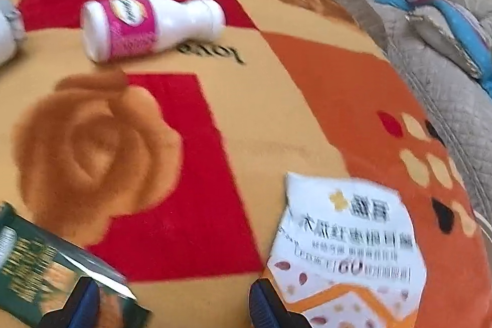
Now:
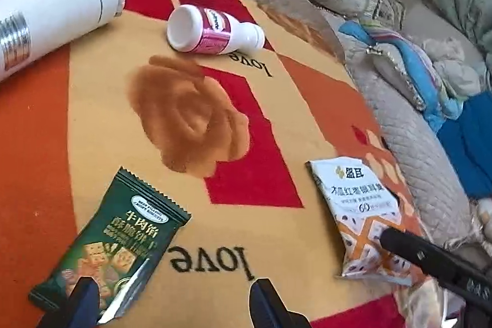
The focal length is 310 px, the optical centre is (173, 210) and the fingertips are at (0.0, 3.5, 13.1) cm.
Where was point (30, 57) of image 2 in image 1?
out of view
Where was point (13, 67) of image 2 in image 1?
out of view
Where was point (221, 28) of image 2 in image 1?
[141, 19]
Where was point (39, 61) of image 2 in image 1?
out of view
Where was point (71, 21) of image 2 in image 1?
out of view
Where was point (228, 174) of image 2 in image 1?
[128, 233]
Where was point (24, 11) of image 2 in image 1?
out of view
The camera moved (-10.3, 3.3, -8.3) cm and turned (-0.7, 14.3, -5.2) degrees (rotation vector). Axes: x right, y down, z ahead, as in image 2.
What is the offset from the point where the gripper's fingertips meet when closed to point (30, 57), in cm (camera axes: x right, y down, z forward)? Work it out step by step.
Same point in image 1: out of view, so can't triangulate
Depth by eye ~ 18.6 cm
Right of the camera ~ -10.3 cm
Down from the camera ~ -11.0 cm
Offset = (right, down, depth) - fingertips = (-10.3, -11.0, 18.6) - (0.0, 3.5, 13.1) = (-10.3, -14.5, 5.5) cm
Between the fingers? no
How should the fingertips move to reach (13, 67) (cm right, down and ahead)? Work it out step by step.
Same point in image 1: out of view, so can't triangulate
Depth by eye ~ 17.7 cm
Right of the camera ~ -11.1 cm
Down from the camera ~ -9.9 cm
Offset = (right, down, depth) - fingertips = (-11.1, -9.9, 17.7) - (0.0, 3.5, 13.1) = (-11.1, -13.4, 4.6) cm
Between the fingers? no
